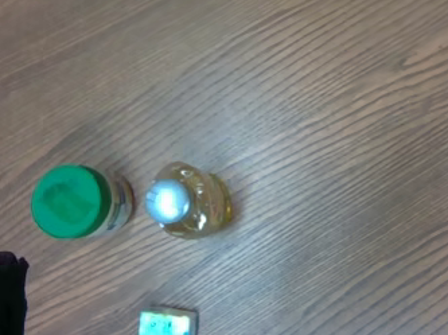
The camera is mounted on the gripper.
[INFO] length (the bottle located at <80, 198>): 3.8 inches.
